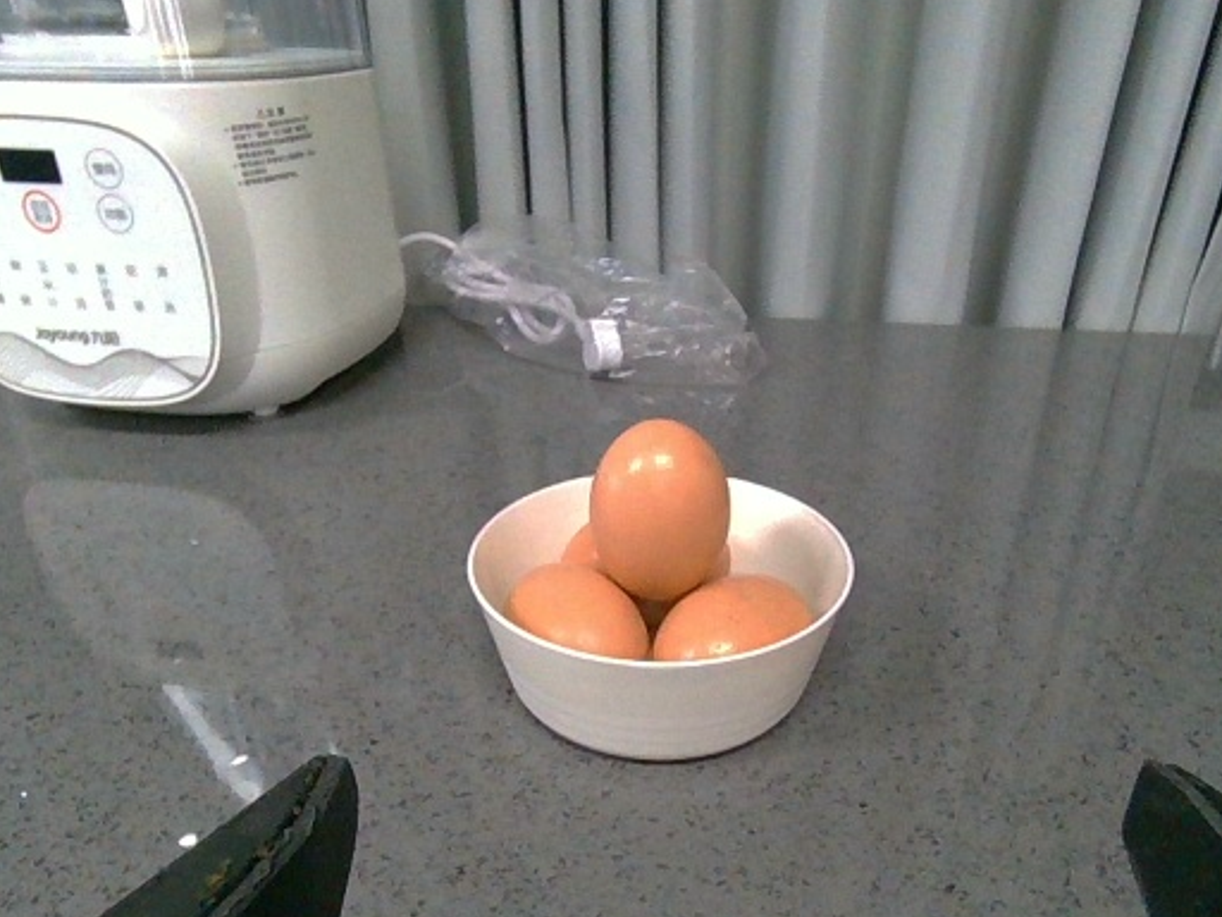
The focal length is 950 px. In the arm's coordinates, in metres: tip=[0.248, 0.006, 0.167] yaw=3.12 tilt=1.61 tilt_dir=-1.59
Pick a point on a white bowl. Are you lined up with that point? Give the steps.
White bowl: pixel (633, 708)
Where the gripper would land if lowered vertically: below the picture
Error right in the picture ≈ -0.015 m
Error up in the picture ≈ 0.137 m
Picture right, in the arm's axes = (cos(yaw), sin(yaw)) = (cos(3.12), sin(3.12)) = (-1.000, 0.022)
Picture up, in the arm's axes = (-sin(yaw), cos(yaw)) = (-0.022, -1.000)
Move = error right × picture right + error up × picture up = -0.015 × (-1.000, 0.022) + 0.137 × (-0.022, -1.000) = (0.012, -0.137) m
Goal = tip + move = (0.248, 0.006) + (0.012, -0.137) = (0.260, -0.131) m
Distance to move = √(0.012² + (-0.137)²) = 0.138 m
Lined up (within 0.02 m)? 0.138 ≥ 0.02, so no
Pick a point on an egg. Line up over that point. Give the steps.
Egg: pixel (659, 497)
Where the gripper would land if lowered vertically: below the picture
Error right in the picture ≈ -0.007 m
Error up in the picture ≈ 0.178 m
Picture right, in the arm's axes = (cos(yaw), sin(yaw)) = (cos(3.12), sin(3.12)) = (-1.000, 0.022)
Picture up, in the arm's axes = (-sin(yaw), cos(yaw)) = (-0.022, -1.000)
Move = error right × picture right + error up × picture up = -0.007 × (-1.000, 0.022) + 0.178 × (-0.022, -1.000) = (0.003, -0.178) m
Goal = tip + move = (0.248, 0.006) + (0.003, -0.178) = (0.251, -0.172) m
Distance to move = √(0.003² + (-0.178)²) = 0.178 m
Lined up to begin with (within 0.02 m)? 0.178 ≥ 0.02, so no
